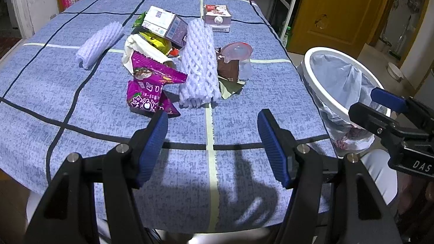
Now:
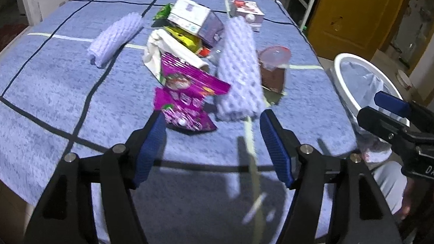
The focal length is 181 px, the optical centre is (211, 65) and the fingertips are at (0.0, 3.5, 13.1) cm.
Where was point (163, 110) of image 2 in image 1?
[133, 97]
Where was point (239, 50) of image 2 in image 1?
[196, 47]
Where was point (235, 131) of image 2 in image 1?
[196, 116]
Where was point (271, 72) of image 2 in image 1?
[229, 65]
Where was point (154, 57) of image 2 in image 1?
[131, 59]
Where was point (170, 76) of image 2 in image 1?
[138, 69]
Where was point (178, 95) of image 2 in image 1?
[144, 84]
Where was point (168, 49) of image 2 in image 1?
[139, 49]
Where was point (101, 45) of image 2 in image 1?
[87, 50]
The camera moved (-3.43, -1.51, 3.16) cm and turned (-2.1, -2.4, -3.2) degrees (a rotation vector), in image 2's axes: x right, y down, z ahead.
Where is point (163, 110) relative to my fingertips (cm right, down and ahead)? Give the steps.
Same point in image 1: (133, 97)
Lens distortion: small
Without the rotation = (133, 97) rotated by (2.1, 2.4, 3.2) degrees = (141, 86)
Shift in y = 86 - 110 = -24 px
Pixels from centre = 86 - 65 = 21 px
Depth = (focal length * move down - pixels from centre * move ahead) / shift = (181 * (-1.51) - 21 * 3.16) / (-24) = (-273.31 - 66.36) / (-24) = -339.67 / (-24) = 14.2 cm
Right of the camera ~ -3.9 cm
Down from the camera ~ 3.6 cm
Offset = (right, down, depth) - fingertips = (-3.9, 3.6, 14.2) - (0.0, 3.5, 13.1) = (-3.9, 0.1, 1.1) cm
Between the fingers? maybe
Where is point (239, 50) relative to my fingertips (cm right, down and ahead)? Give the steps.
Same point in image 1: (196, 47)
Lens distortion: small
Without the rotation = (196, 47) rotated by (2.1, 2.4, 3.2) degrees = (205, 40)
Shift in x = 205 - 239 = -34 px
Pixels from centre = 205 - 211 = -6 px
Depth = (focal length * move right - pixels from centre * move ahead) / shift = (181 * (-3.43) - (-6) * 3.16) / (-34) = (-620.83 - (-18.96)) / (-34) = -601.87 / (-34) = 17.7 cm
Right of the camera = (x - centre x) * depth / focal length = (239 - 211) * 17.7 / 181 = 2.7 cm
Down from the camera = (y - centre y) * depth / focal length = (50 - 65) * 17.7 / 181 = -1.5 cm
Offset = (right, down, depth) - fingertips = (2.7, -1.5, 17.7) - (0.0, 3.5, 13.1) = (2.7, -5.0, 4.6) cm
Between the fingers? no
